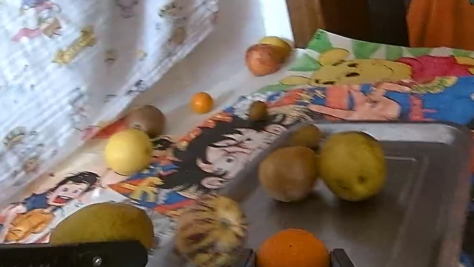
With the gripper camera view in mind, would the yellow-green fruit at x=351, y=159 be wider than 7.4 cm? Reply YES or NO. NO
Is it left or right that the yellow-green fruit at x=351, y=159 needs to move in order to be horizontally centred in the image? left
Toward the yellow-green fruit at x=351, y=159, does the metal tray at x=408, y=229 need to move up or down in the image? up
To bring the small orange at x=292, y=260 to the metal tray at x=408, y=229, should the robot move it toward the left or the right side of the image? right
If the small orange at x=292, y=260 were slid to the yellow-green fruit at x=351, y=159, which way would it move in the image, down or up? up
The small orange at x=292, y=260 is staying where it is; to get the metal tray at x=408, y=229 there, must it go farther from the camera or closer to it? closer
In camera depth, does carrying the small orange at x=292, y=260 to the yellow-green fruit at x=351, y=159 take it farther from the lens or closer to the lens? farther
